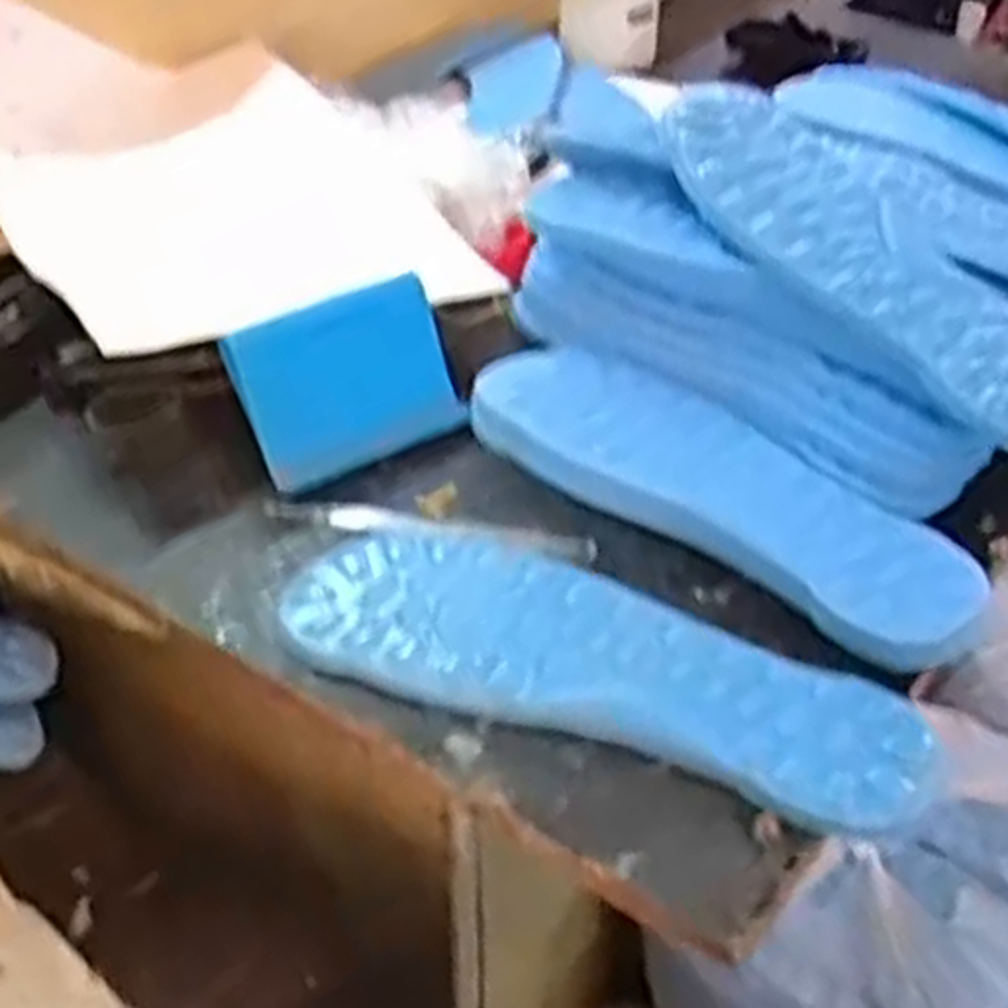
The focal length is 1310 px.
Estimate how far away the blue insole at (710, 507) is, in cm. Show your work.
Edges: (487, 366), (975, 638)
Real span: about 24.3 cm
Span in pixels = sqrt((975 - 487)^2 + (638 - 366)^2) = 559 px
Distance from the camera = focal length * real span / span in pixels = 1310 * 24.3 / 559 = 56.9 cm
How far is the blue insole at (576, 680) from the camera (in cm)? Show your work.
Edges: (298, 571), (942, 777)
Real span: about 25.9 cm
Span in pixels = sqrt((942 - 298)^2 + (777 - 571)^2) = 676 px
Distance from the camera = focal length * real span / span in pixels = 1310 * 25.9 / 676 = 50.2 cm
